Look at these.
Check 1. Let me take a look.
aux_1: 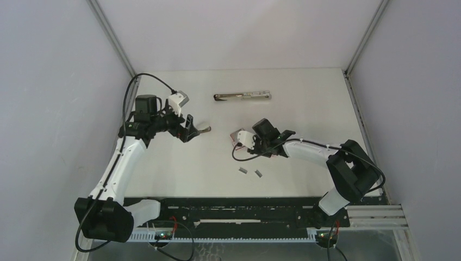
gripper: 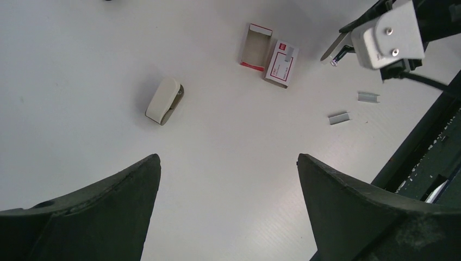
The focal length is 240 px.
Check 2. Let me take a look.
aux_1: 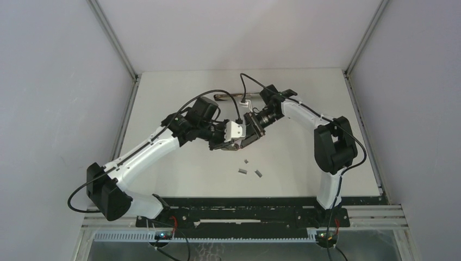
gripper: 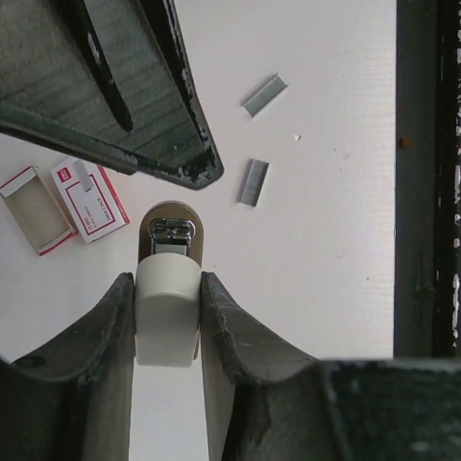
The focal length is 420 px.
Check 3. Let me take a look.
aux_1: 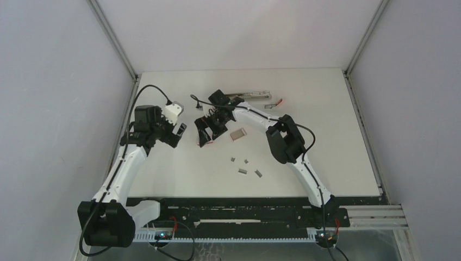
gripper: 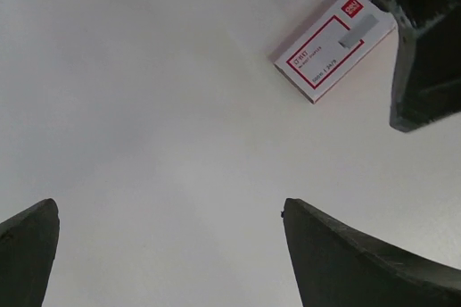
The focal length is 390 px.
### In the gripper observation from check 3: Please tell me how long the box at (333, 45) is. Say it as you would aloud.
seven centimetres

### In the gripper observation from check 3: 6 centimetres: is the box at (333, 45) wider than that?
nope

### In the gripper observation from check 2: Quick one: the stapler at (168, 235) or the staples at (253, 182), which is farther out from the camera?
the staples

